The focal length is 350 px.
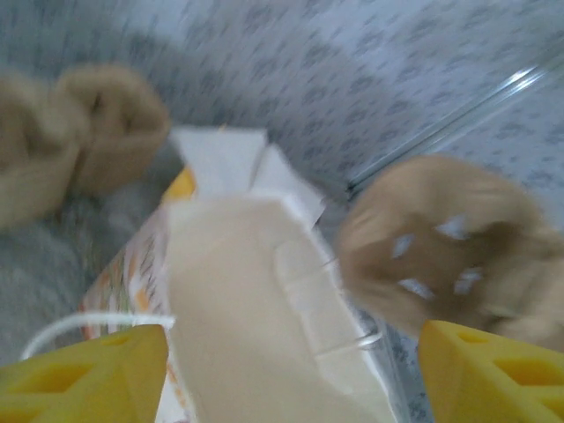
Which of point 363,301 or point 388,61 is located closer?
point 363,301

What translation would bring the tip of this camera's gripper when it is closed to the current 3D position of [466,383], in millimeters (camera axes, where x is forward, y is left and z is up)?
(-23, -35, 0)

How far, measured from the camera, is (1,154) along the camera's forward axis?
33.0 cm

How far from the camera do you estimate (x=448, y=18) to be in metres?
0.538

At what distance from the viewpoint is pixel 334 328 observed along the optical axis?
11.34 inches

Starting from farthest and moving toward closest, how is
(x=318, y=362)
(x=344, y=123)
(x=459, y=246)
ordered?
(x=344, y=123)
(x=318, y=362)
(x=459, y=246)

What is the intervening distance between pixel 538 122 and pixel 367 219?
2.015 feet

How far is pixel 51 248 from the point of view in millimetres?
402

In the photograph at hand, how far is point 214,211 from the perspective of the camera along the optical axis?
26.6 centimetres

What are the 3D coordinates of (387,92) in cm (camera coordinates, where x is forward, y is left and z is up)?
(66.1, -19.4, 23.0)

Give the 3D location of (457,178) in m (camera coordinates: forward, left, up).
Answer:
(0.205, -0.102, 0.020)

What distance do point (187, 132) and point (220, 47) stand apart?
14.0 cm

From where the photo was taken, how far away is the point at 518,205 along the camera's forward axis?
187mm

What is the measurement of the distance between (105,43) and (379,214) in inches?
18.83

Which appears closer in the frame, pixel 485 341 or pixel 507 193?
pixel 485 341

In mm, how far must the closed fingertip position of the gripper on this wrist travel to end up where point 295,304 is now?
220

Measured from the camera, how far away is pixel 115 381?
6.9 cm

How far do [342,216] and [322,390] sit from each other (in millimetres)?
553

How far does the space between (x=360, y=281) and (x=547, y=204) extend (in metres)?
0.579

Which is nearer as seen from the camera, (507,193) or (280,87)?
(507,193)

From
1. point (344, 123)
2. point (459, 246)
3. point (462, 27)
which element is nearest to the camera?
point (459, 246)

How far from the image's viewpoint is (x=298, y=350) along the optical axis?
304 mm

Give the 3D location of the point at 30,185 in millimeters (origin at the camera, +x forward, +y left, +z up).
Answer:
(308, 230, 24)

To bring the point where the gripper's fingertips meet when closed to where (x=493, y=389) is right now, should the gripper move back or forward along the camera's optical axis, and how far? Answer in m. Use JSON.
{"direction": "back", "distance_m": 0.032}

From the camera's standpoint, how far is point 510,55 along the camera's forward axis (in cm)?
62.3

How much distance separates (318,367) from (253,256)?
11.2 centimetres

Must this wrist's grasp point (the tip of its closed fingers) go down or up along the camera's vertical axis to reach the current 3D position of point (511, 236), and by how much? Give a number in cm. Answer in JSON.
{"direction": "up", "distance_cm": 2.1}
